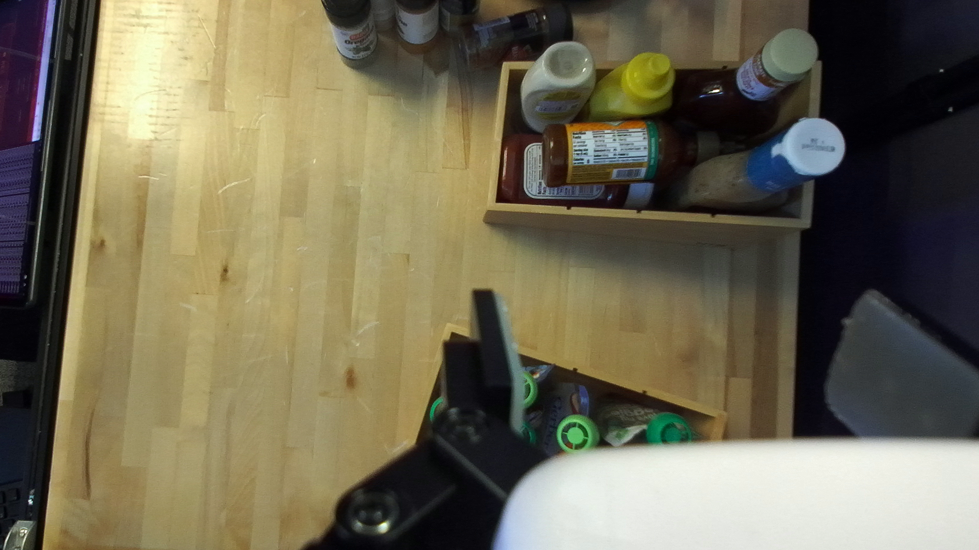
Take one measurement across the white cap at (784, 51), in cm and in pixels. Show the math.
True span ≈ 3.4 cm
Endpoints: (769, 40), (809, 68)
Apparent span = √((809 - 769)² + (68 - 40)²) = 49 px
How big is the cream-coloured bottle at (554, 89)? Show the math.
True span ≈ 8.9 cm
Endpoints: (528, 124), (586, 48)
Apparent span = √((586 - 528)² + (124 - 48)²) = 96 px
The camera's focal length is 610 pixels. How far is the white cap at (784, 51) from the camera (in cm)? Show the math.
Depth = focal length · true span / apparent span = 610 · 3.4 / 49 = 42.3 cm
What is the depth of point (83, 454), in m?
0.632
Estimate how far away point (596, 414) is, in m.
0.543
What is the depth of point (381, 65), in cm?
65.5
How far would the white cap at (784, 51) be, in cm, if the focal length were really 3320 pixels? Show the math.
Depth = focal length · true span / apparent span = 3320 · 3.4 / 49 = 230.4 cm
